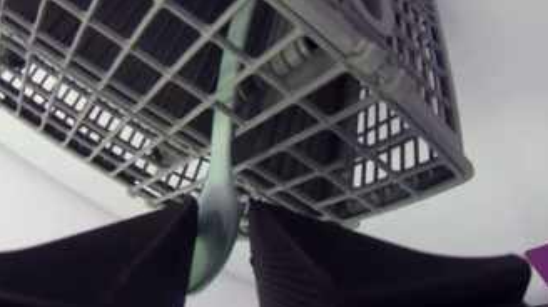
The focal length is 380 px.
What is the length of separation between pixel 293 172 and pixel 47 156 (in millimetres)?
514

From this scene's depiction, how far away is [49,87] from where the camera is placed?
339mm

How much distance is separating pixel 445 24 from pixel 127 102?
0.181 m

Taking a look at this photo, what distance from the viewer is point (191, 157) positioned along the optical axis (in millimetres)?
143

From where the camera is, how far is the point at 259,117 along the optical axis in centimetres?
11.0

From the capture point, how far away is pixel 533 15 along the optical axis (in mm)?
176

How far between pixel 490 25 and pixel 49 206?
67.4 cm

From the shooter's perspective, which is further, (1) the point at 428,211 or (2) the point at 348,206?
(1) the point at 428,211

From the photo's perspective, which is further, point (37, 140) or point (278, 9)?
point (37, 140)

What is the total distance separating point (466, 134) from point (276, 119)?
0.216 m

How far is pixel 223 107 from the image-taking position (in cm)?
11.1

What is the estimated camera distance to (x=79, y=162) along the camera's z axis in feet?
1.617

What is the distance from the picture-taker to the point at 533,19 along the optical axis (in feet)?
0.585

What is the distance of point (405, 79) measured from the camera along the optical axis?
0.294ft

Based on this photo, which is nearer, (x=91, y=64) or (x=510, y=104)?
(x=91, y=64)

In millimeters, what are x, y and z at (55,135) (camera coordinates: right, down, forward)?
(-104, -6, 160)

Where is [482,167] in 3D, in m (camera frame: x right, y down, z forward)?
(0.188, 0.017, 0.305)

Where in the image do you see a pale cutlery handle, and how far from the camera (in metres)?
[226,162], 0.111 metres
